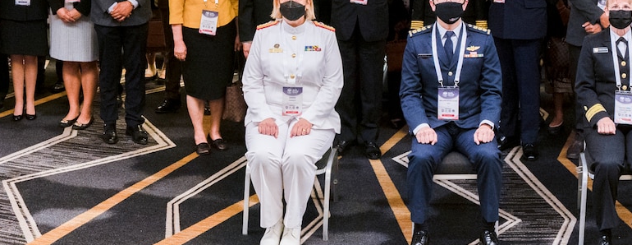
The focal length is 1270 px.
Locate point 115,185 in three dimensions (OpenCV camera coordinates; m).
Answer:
(-1.02, 0.32, 6.73)

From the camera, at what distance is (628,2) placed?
5731 millimetres

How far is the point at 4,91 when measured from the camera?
8571mm

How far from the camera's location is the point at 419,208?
5.52 meters

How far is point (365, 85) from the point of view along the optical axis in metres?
7.21

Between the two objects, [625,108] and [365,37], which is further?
[365,37]

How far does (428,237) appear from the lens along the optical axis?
5.55 metres

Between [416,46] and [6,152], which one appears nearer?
[416,46]

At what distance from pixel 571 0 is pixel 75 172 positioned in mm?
2828

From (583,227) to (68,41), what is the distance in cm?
369

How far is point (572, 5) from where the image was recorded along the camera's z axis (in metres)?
6.87

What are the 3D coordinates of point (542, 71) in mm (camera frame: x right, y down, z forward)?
(1554, -345, 8617)

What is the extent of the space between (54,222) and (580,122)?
8.19ft

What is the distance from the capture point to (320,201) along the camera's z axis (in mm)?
6322

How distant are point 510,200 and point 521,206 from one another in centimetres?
12

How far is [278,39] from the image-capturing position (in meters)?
5.97

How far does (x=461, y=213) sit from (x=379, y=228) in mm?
462

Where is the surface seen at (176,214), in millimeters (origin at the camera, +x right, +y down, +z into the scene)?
(-660, 440, 6221)

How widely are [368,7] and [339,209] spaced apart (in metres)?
1.35

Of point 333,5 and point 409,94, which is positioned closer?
point 409,94

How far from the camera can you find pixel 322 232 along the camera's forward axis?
19.3 ft
